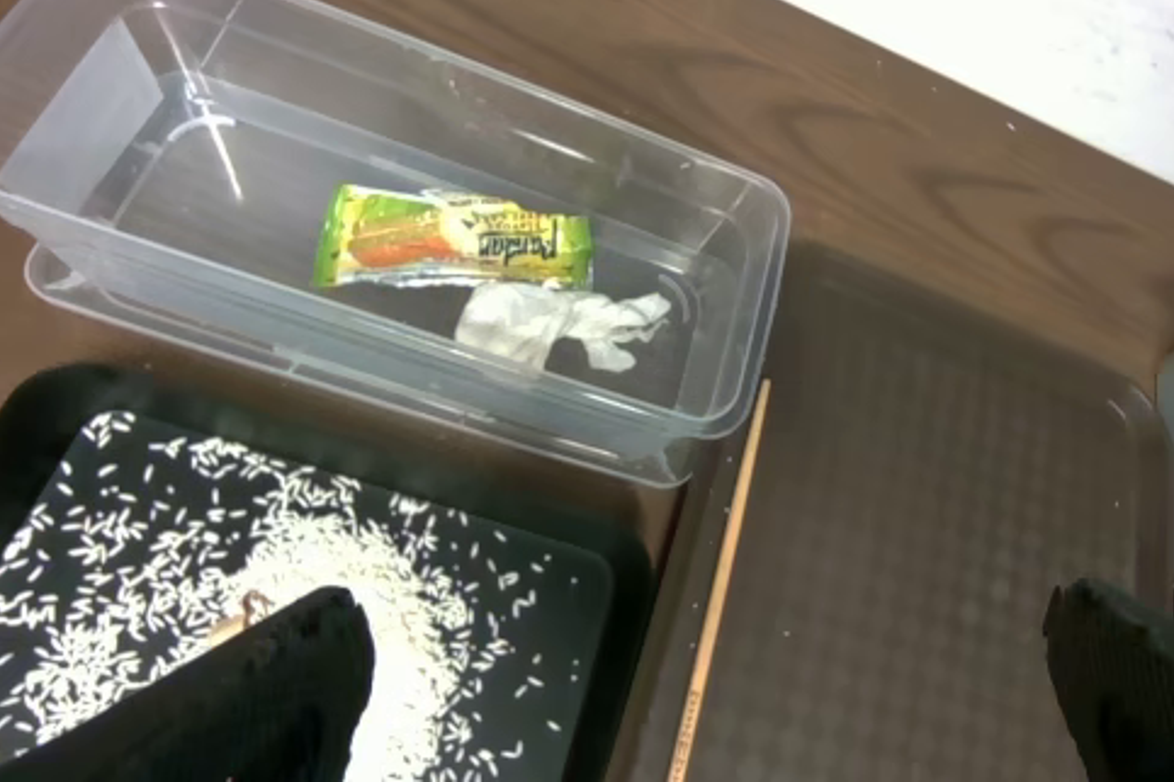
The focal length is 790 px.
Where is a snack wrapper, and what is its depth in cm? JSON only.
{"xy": [441, 236], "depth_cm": 40.9}
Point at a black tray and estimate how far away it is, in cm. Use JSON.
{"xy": [69, 394], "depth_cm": 34.4}
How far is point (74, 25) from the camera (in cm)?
32.2
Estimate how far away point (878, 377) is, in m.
0.475
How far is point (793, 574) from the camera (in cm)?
41.4
